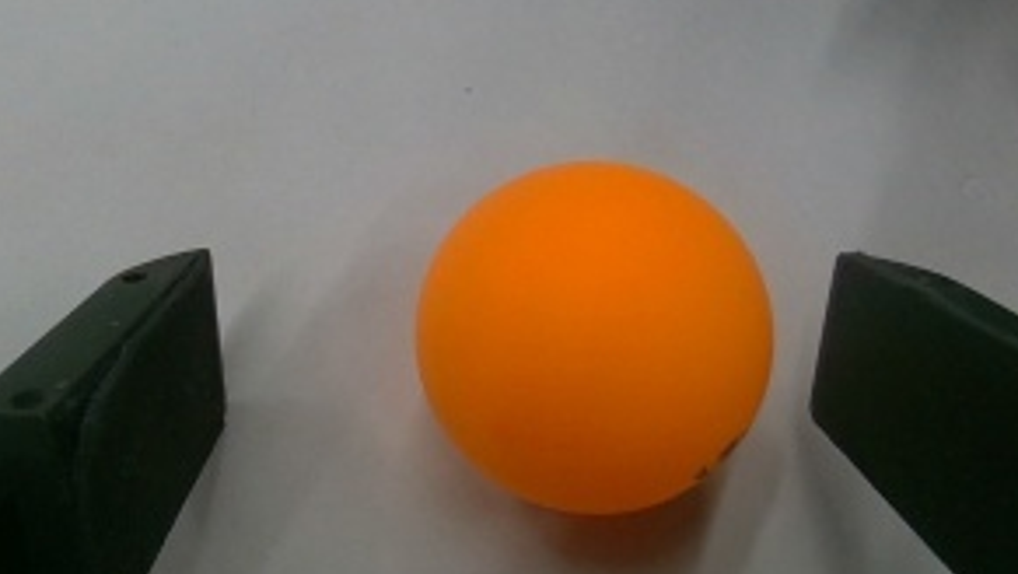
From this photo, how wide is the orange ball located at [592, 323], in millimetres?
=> I'd put it at 36 millimeters.
